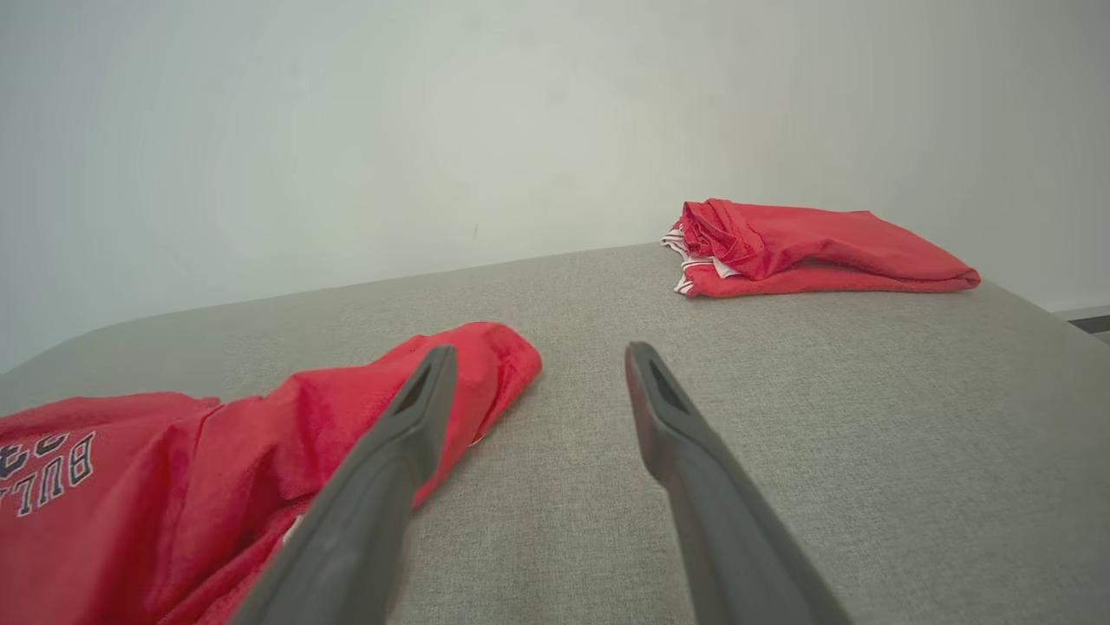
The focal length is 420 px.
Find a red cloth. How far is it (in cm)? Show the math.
Pixel: (799, 250)
Edge pixels: (687, 249), (928, 242)
Size in pixels = sqrt((928 - 687)^2 + (249 - 242)^2) = 241 px
True size ≈ 19.7 cm
Depth = focal length * true size / size in pixels = 420 * 19.7 / 241 = 34.3 cm
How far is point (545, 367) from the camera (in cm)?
28.4
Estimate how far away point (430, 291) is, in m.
0.421
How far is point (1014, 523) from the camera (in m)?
0.164
